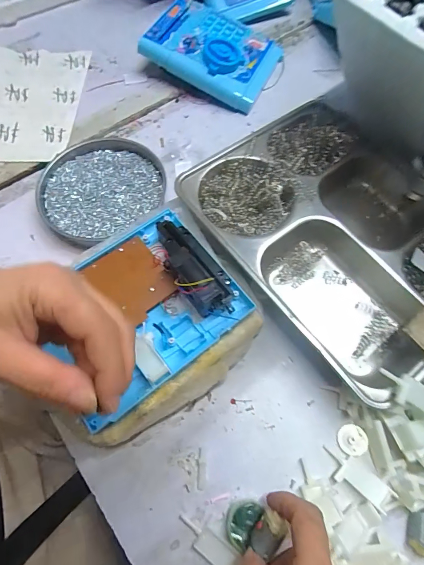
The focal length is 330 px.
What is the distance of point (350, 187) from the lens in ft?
1.25

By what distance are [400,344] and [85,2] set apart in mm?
667

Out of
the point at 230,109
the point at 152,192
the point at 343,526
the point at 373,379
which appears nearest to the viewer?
the point at 343,526

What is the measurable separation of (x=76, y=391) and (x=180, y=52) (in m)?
0.43

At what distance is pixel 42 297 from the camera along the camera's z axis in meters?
0.17

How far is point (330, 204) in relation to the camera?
0.36m

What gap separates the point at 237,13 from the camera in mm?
487

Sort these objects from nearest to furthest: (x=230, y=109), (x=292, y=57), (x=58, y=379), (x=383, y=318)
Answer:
1. (x=58, y=379)
2. (x=383, y=318)
3. (x=230, y=109)
4. (x=292, y=57)

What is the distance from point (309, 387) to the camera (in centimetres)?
30.0

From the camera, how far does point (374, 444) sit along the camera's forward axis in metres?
0.27

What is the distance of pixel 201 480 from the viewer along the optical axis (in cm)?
27.0

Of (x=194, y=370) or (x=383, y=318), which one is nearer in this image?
(x=194, y=370)

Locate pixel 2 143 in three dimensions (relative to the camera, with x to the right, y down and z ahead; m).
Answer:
(-0.257, -0.171, 0.407)

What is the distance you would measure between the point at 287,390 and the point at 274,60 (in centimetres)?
44.5

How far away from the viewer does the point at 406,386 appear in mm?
254

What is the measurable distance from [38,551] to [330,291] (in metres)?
0.35

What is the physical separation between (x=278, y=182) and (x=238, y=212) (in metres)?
0.05

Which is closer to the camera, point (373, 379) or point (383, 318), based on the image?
point (373, 379)

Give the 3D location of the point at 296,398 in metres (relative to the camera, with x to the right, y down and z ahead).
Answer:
(0.075, 0.104, 0.297)

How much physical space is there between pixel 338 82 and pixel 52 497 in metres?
0.60

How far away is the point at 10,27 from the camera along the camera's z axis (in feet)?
1.67

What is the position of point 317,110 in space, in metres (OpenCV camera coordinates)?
(0.121, -0.199, 0.384)
